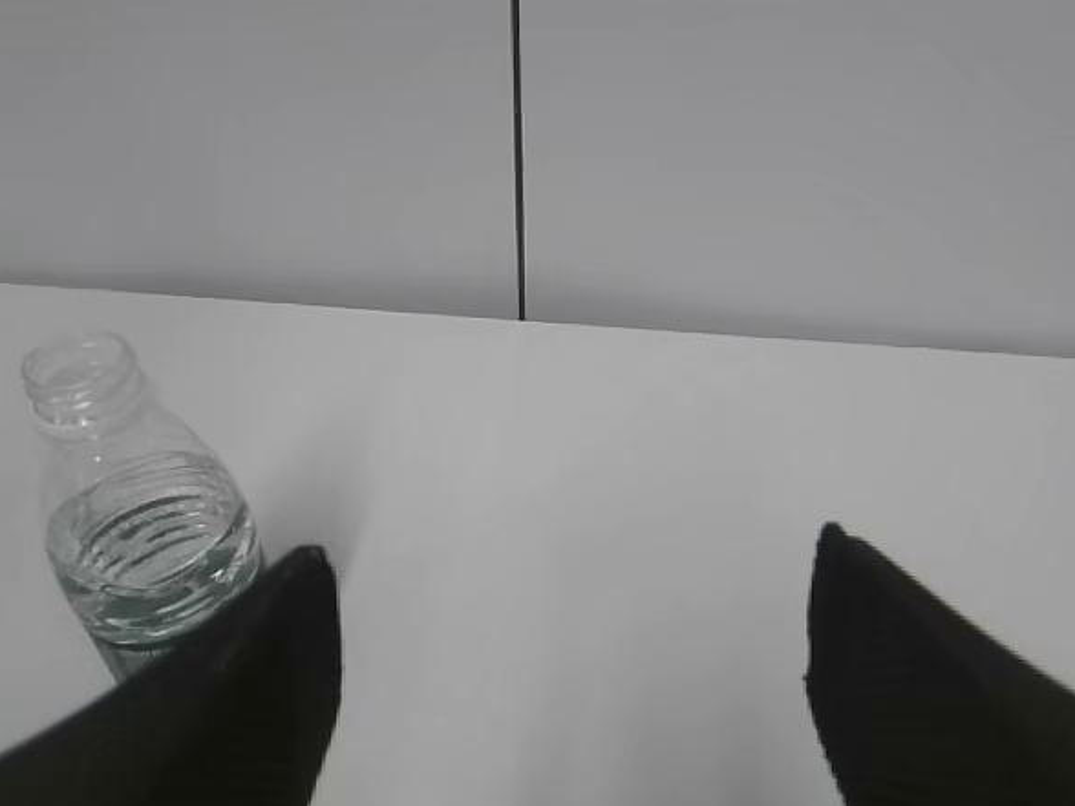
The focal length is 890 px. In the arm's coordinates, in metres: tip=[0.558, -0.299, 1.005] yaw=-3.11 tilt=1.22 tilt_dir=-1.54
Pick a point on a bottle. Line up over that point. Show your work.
Bottle: pixel (150, 527)
Where the gripper would land: below the picture
Gap right in the picture ≈ -0.127 m
Gap up in the picture ≈ 0.108 m
Picture right, in the arm's axes = (cos(yaw), sin(yaw)) = (cos(-3.11), sin(-3.11)) = (-1.000, -0.032)
Picture up, in the arm's axes = (-sin(yaw), cos(yaw)) = (0.032, -1.000)
Move = gap right × picture right + gap up × picture up = -0.127 × (-1.000, -0.032) + 0.108 × (0.032, -1.000) = (0.130, -0.104) m
Goal = tip + move = (0.558, -0.299) + (0.130, -0.104) = (0.688, -0.403) m
Length of the move = √(0.130² + (-0.104)²) = 0.166 m
Already lined up (within 0.02 m)? 0.166 ≥ 0.02, so no
